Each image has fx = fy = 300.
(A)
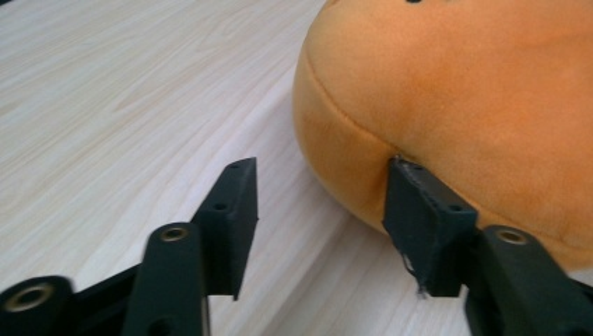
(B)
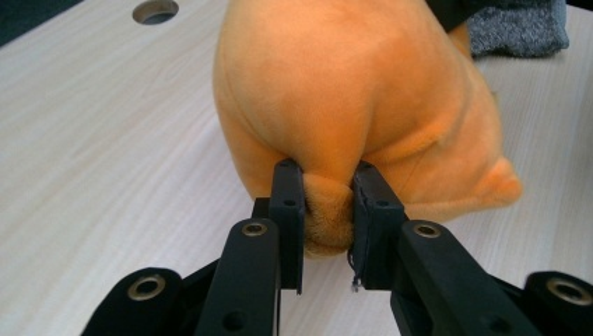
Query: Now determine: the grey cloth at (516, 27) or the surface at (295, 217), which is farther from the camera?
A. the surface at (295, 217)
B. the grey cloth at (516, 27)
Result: B
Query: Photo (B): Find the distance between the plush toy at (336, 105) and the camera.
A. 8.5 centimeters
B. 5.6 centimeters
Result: A
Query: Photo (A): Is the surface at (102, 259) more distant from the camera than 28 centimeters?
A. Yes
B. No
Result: B
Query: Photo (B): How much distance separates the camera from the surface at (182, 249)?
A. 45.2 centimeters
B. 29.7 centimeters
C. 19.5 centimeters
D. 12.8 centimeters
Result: C
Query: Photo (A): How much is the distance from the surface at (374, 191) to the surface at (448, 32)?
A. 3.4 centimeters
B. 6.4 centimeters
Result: B
